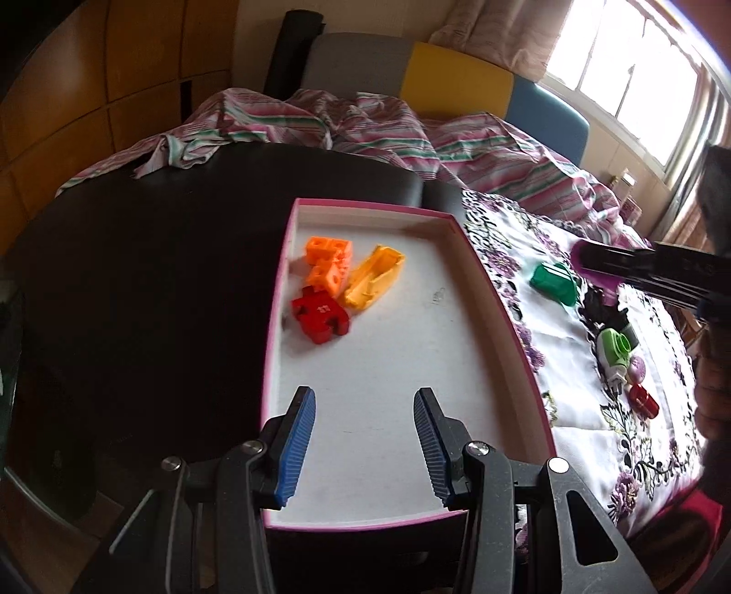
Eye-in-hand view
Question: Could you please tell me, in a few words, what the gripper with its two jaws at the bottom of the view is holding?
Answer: Nothing, it's empty

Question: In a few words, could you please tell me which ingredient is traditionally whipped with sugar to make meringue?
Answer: Egg whites

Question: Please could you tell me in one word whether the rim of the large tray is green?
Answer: Pink

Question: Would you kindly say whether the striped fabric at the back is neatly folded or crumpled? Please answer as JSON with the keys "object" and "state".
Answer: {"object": "striped fabric", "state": "crumpled"}

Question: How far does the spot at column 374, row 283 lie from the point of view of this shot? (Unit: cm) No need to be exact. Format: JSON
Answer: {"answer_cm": 23}

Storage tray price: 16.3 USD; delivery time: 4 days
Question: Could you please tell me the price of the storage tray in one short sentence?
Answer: The storage tray costs 16.3 USD.

